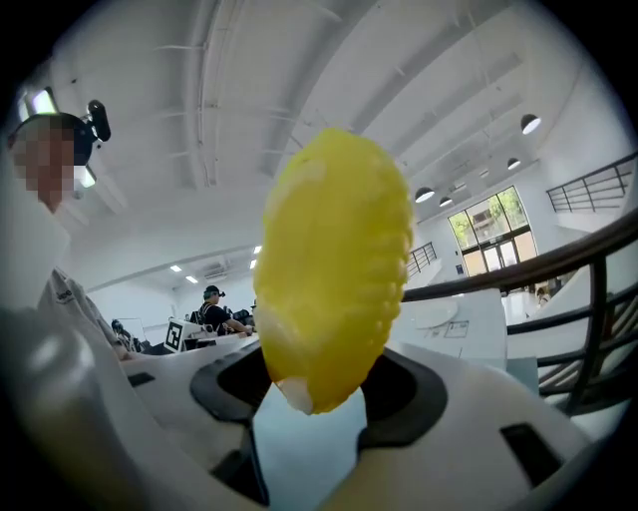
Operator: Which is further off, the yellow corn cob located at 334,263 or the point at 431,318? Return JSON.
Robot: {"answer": "point at 431,318"}
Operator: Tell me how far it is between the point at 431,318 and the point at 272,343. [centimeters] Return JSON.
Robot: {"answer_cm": 42.3}
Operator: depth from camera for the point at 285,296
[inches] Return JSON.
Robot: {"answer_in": 2.6}
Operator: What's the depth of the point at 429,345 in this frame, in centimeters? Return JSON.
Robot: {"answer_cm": 24.2}
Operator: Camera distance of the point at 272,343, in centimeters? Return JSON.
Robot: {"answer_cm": 6.6}
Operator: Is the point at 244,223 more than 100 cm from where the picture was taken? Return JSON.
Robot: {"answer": true}
